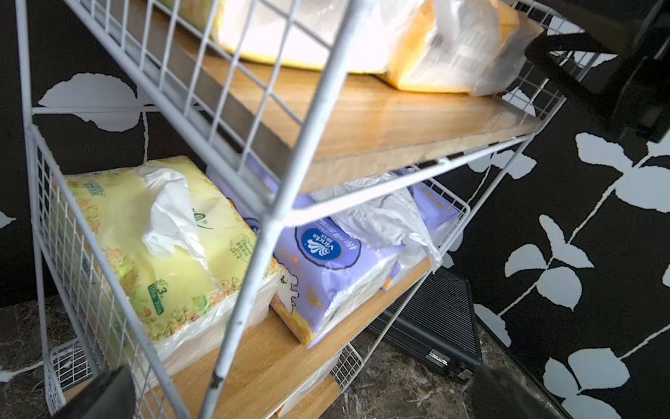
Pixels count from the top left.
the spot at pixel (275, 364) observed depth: 22 cm
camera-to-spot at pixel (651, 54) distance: 18 cm
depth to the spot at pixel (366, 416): 49 cm
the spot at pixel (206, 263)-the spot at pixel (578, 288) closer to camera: the spot at pixel (206, 263)
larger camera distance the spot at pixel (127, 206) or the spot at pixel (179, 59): the spot at pixel (127, 206)
